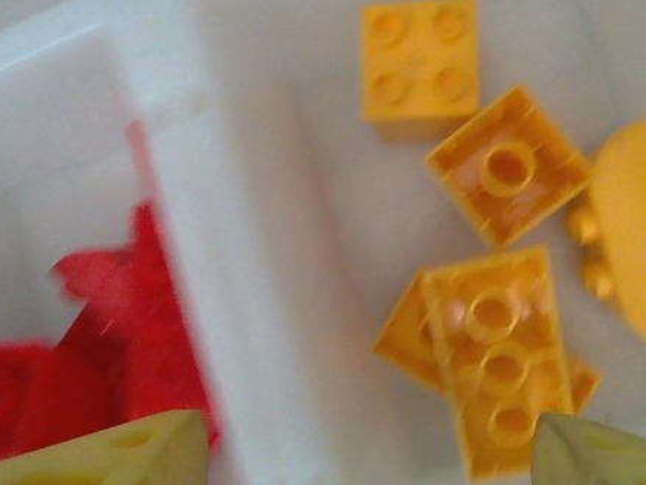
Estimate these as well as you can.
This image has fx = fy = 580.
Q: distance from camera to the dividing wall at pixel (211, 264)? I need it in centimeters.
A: 12.8 centimeters.
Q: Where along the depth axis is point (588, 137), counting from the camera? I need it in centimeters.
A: 17.7 centimeters.
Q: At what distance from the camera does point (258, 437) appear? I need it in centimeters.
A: 12.6 centimeters.
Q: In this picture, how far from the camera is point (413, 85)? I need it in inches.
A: 6.0 inches.
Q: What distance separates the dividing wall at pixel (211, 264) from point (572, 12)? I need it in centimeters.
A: 13.9 centimeters.
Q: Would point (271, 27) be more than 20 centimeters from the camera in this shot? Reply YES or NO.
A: NO.
